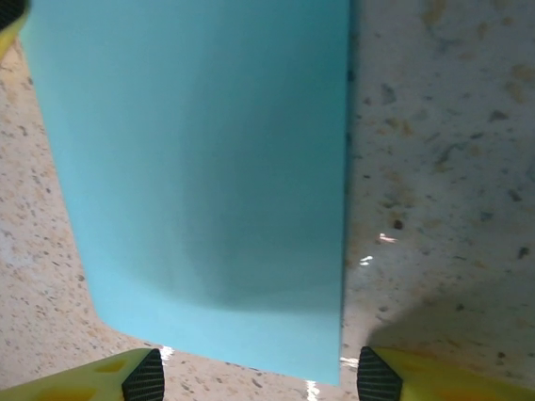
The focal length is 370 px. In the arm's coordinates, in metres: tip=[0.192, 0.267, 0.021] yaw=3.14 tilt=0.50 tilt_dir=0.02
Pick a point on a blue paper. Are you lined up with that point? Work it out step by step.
Blue paper: pixel (194, 115)
Spot straight below the gripper: (286, 330)
Offset right in the picture ≈ -0.024 m
Offset up in the picture ≈ 0.058 m
Picture right, in the arm's axes = (cos(yaw), sin(yaw)) = (cos(3.14), sin(3.14)) = (-1.000, 0.002)
Picture up, in the arm's axes = (-sin(yaw), cos(yaw)) = (-0.002, -1.000)
Move = offset right * picture right + offset up * picture up = -0.024 * (-1.000, 0.002) + 0.058 * (-0.002, -1.000) = (0.024, -0.058) m
Target = tip + move = (0.192, 0.267) + (0.024, -0.058) = (0.216, 0.209) m
Distance to move = sqrt(0.024^2 + (-0.058)^2) = 0.063 m
Lined up (within 0.02 m)? 0.063 >= 0.02, so no
